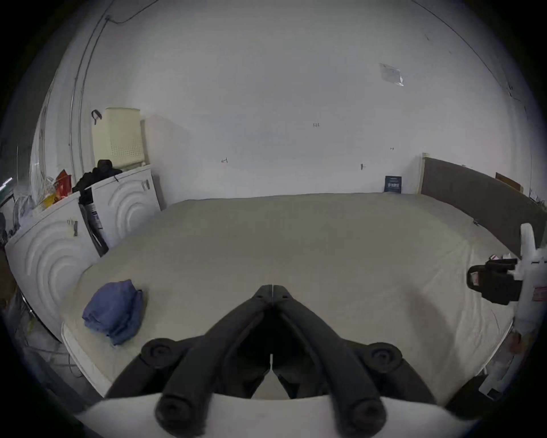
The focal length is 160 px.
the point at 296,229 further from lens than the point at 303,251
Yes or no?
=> yes
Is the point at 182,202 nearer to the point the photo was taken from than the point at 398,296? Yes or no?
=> no
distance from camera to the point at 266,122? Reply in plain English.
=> The point at 266,122 sits about 94.6 cm away.
